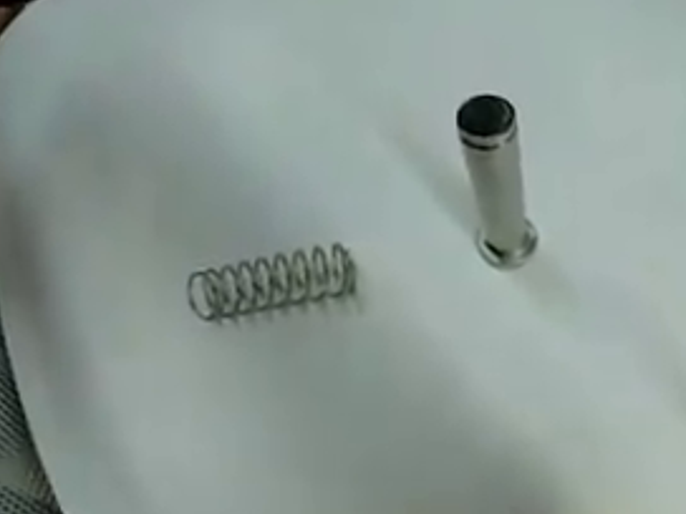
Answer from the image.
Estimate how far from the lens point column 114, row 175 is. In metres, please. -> 0.212 m
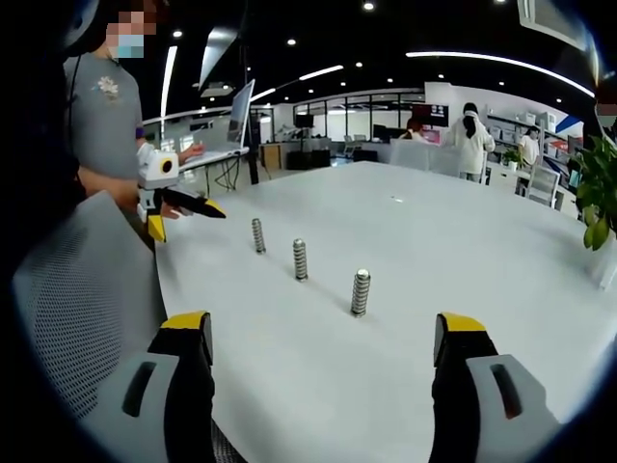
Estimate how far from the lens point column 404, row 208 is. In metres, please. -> 0.484 m
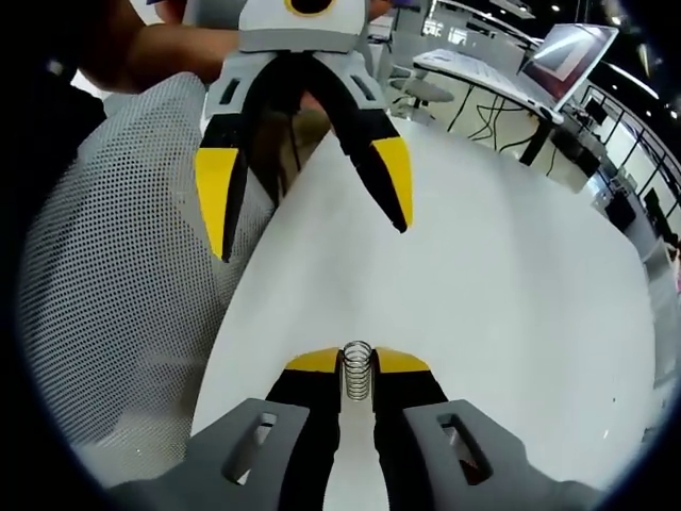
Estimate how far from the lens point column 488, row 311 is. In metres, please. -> 0.184 m
